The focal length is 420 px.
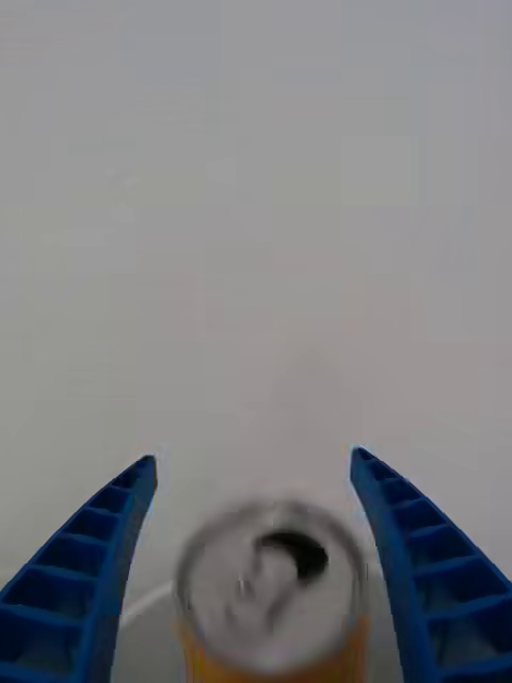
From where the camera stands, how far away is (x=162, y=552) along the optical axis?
0.236m

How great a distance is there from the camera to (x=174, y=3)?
21.1 cm
